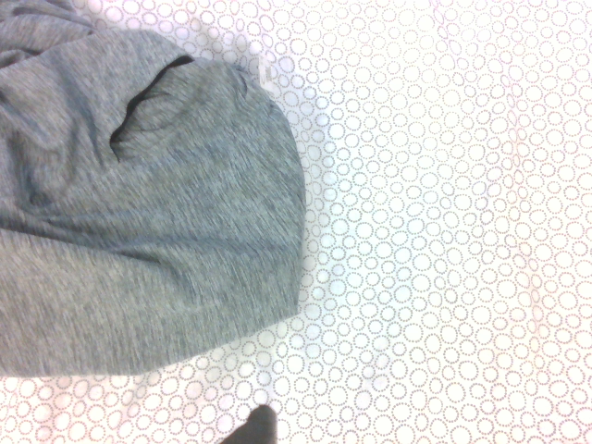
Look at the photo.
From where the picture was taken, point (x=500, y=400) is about 418 mm away.
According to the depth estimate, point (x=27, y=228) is 395 mm from the camera.
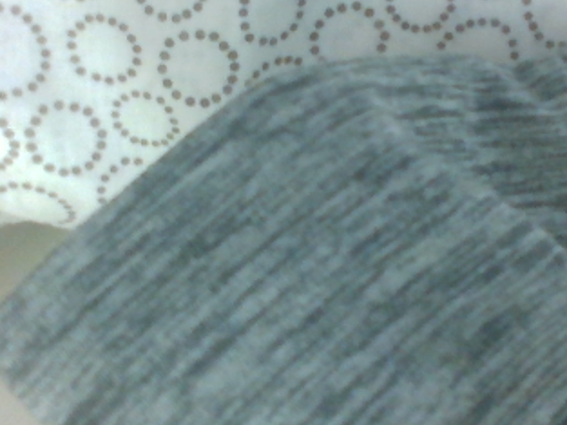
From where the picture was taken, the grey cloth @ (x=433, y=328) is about 149 mm away.
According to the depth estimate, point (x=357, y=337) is 148 mm from the camera.
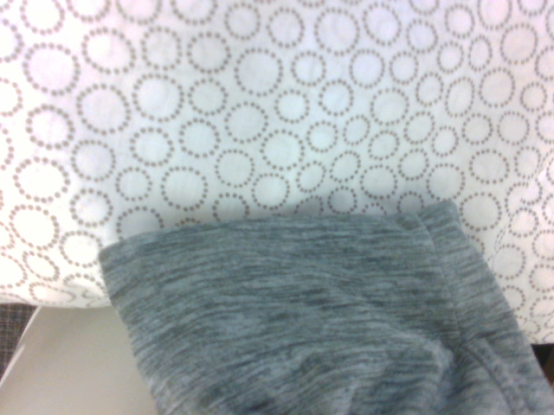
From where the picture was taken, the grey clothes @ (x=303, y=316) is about 160 mm away.
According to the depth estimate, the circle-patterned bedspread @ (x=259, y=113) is 169 mm from the camera.
